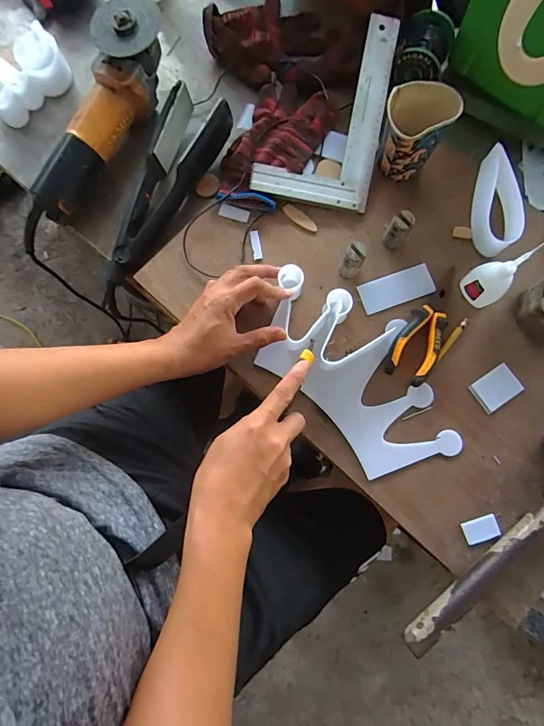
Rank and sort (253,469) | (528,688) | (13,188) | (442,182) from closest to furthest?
(253,469)
(442,182)
(528,688)
(13,188)

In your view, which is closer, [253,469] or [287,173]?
[253,469]

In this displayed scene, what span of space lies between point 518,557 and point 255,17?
784mm

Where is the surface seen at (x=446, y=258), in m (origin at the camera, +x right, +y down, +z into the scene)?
(0.223, -0.134, 0.508)

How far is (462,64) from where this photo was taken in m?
0.552

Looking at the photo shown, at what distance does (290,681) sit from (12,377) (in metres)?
1.180

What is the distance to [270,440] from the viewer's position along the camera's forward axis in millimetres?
377

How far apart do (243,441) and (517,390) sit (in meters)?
0.337

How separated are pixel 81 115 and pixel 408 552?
1273 mm

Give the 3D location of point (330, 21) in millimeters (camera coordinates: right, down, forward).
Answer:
(85, -500, 583)

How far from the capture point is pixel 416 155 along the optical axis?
1.551 ft

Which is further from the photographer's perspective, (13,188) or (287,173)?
(13,188)

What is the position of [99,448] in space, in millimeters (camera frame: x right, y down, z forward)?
(-187, 92, 432)

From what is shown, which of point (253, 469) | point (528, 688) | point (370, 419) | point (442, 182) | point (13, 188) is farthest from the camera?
point (13, 188)

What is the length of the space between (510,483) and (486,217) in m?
0.321

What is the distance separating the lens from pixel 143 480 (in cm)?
41.9

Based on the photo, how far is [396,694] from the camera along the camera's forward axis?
1.093 metres

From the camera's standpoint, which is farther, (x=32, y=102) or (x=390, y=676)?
(x=390, y=676)

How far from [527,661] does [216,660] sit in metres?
1.243

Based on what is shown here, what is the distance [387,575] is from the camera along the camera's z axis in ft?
3.786

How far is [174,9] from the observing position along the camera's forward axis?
1.978ft

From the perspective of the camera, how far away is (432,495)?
45.3 cm

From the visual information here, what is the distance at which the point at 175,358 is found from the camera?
1.373 feet
